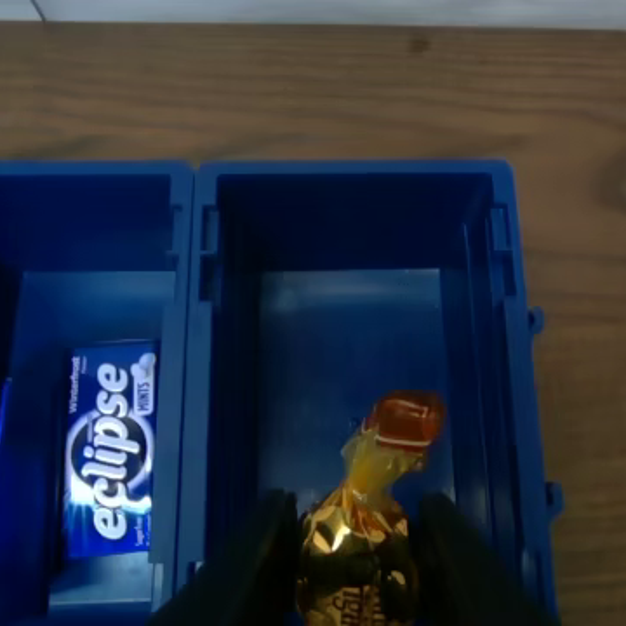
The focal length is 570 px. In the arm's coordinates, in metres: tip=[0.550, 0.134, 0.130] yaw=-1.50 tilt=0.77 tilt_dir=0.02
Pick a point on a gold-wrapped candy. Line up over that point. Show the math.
Gold-wrapped candy: pixel (371, 496)
Where the gripper would land: (365, 493)
Offset right in the picture ≈ 0.000 m
Offset up in the picture ≈ 0.000 m
Picture right, in the arm's axes = (cos(yaw), sin(yaw)) = (cos(-1.50), sin(-1.50)) = (0.071, -0.997)
Picture up, in the arm's axes = (-sin(yaw), cos(yaw)) = (0.997, 0.071)
Move = offset right * picture right + offset up * picture up = 0.000 * (0.071, -0.997) + 0.000 * (0.997, 0.071) = (0.000, 0.000) m
New position = tip + move = (0.550, 0.134) + (0.000, 0.000) = (0.550, 0.134) m
Length of the move = sqrt(0.000^2 + 0.000^2) = 0.000 m
Already lined up (within 0.02 m)? 0.000 < 0.02, so yes
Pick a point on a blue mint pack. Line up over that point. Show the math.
Blue mint pack: pixel (101, 456)
Where the gripper would land: (365, 493)
Offset right in the picture ≈ -0.087 m
Offset up in the picture ≈ 0.007 m
Picture right, in the arm's axes = (cos(yaw), sin(yaw)) = (cos(-1.50), sin(-1.50)) = (0.071, -0.997)
Picture up, in the arm's axes = (-sin(yaw), cos(yaw)) = (0.997, 0.071)
Move = offset right * picture right + offset up * picture up = -0.087 * (0.071, -0.997) + 0.007 * (0.997, 0.071) = (0.001, 0.087) m
New position = tip + move = (0.550, 0.134) + (0.001, 0.087) = (0.551, 0.221) m
Length of the move = sqrt(0.001^2 + 0.087^2) = 0.087 m
Already lined up (within 0.02 m)? 0.087 >= 0.02, so no
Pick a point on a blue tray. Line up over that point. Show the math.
Blue tray: pixel (352, 176)
Where the gripper would land: (365, 493)
Offset right in the picture ≈ -0.003 m
Offset up in the picture ≈ 0.094 m
Picture right, in the arm's axes = (cos(yaw), sin(yaw)) = (cos(-1.50), sin(-1.50)) = (0.071, -0.997)
Picture up, in the arm's axes = (-sin(yaw), cos(yaw)) = (0.997, 0.071)
Move = offset right * picture right + offset up * picture up = -0.003 * (0.071, -0.997) + 0.094 * (0.997, 0.071) = (0.094, 0.010) m
New position = tip + move = (0.550, 0.134) + (0.094, 0.010) = (0.644, 0.144) m
Length of the move = sqrt(0.094^2 + 0.010^2) = 0.095 m
Already lined up (within 0.02 m)? 0.095 >= 0.02, so no
